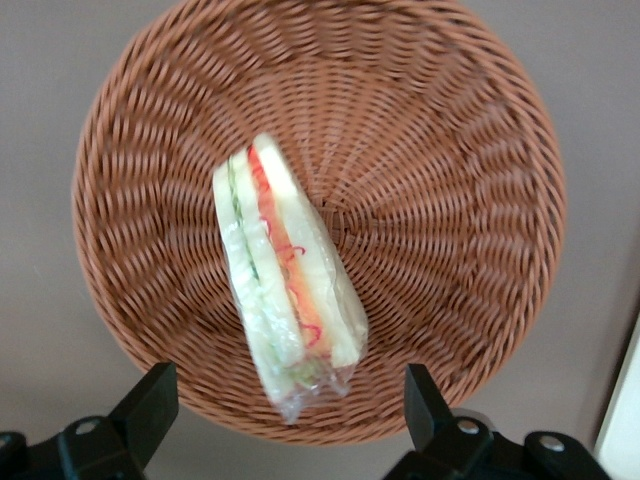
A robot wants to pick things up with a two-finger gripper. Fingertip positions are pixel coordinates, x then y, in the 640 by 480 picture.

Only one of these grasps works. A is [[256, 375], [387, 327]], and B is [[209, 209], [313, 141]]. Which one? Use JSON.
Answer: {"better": "A", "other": "off_balance"}

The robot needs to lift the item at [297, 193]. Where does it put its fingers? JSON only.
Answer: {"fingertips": [[231, 314], [347, 262]]}

